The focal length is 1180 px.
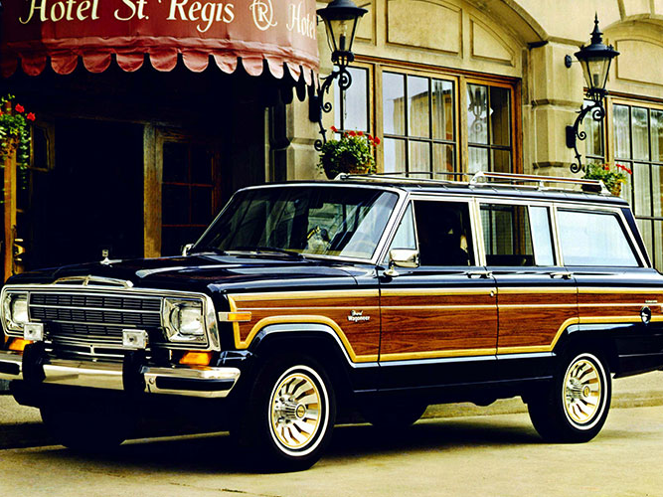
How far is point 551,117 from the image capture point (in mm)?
15915

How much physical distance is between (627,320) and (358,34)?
238 inches

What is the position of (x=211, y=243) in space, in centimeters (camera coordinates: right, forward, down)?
(-86, 850, -4)

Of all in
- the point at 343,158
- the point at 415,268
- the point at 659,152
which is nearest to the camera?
the point at 415,268

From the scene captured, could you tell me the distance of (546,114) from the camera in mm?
15914

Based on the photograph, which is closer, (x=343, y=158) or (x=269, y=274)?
(x=269, y=274)

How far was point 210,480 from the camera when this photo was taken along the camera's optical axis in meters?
6.87

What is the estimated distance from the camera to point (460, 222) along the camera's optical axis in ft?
27.7

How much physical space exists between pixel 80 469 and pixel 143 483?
0.72m

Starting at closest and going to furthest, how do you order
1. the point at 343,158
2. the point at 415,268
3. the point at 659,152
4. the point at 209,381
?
the point at 209,381
the point at 415,268
the point at 343,158
the point at 659,152

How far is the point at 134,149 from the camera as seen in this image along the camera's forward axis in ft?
44.2

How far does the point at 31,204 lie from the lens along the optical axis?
12.8 metres

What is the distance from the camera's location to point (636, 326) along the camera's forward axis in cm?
949

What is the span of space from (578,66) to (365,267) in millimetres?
9399

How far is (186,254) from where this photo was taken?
8.40m

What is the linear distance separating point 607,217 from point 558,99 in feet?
21.6

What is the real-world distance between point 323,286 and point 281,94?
609 cm

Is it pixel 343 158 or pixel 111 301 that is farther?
pixel 343 158

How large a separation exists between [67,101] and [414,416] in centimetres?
555

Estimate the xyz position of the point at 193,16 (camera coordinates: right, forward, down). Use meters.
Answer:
(-1.26, 10.76, -2.11)

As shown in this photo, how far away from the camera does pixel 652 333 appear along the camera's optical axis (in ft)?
31.5

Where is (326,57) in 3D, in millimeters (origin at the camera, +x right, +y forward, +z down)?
(-57, 13578, -2195)

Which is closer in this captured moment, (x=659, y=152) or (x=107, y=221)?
(x=107, y=221)
